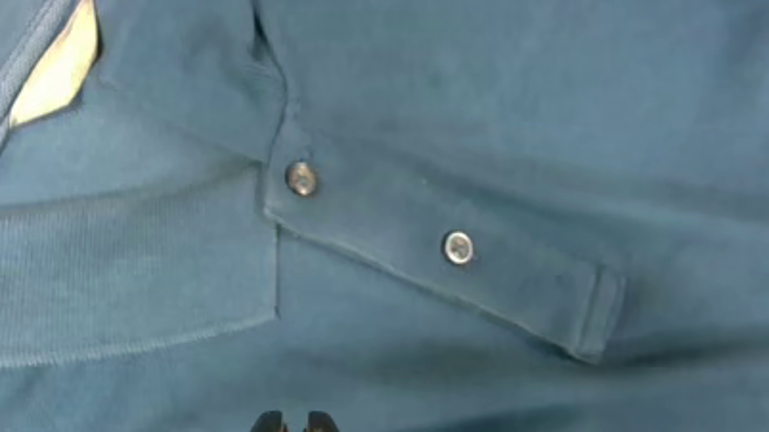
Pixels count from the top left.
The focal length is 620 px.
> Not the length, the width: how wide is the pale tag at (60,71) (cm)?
1.5 cm
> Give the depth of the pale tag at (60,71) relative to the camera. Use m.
0.201 m
